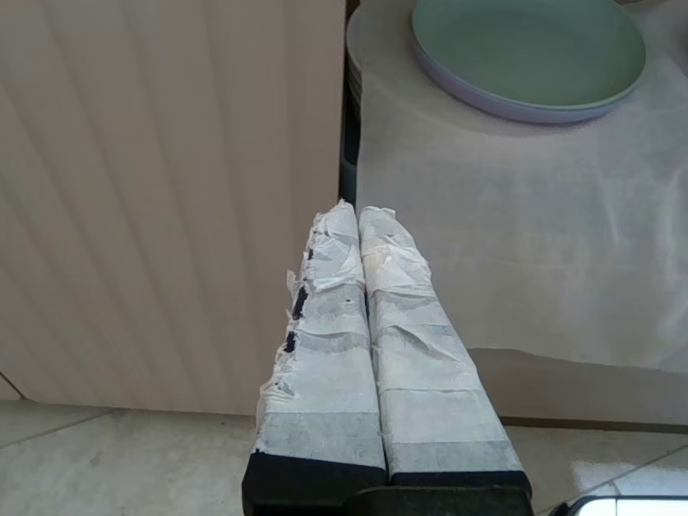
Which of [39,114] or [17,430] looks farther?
[17,430]

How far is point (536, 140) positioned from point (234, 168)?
0.732 feet

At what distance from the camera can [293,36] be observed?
28.4 cm

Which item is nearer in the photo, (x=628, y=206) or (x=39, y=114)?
(x=39, y=114)

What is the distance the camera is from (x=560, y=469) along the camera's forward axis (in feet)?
2.340

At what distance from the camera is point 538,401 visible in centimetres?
65.7

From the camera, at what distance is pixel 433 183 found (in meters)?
0.408

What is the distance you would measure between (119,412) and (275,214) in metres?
0.495

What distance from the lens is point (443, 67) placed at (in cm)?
41.6

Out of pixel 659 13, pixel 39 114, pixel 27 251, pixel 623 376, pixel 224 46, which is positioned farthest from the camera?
pixel 623 376

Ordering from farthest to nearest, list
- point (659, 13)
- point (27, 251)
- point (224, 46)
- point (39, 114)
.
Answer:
point (659, 13) > point (27, 251) > point (39, 114) > point (224, 46)

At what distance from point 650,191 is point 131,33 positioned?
1.224ft

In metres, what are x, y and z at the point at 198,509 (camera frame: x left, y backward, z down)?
(0.183, -0.660, 0.317)

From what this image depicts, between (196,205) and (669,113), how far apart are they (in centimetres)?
37.4

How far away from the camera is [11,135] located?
0.336 metres

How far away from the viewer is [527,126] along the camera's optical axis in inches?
16.17

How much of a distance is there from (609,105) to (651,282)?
0.491 ft

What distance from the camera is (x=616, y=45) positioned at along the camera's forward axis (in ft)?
1.537

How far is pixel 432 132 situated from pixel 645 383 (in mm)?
413

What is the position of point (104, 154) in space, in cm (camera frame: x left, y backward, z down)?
(15.9, -34.7, -6.9)

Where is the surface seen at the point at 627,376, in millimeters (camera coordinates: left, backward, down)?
(-309, -598, 130)

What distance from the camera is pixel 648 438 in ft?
2.414

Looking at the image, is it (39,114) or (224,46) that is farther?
(39,114)
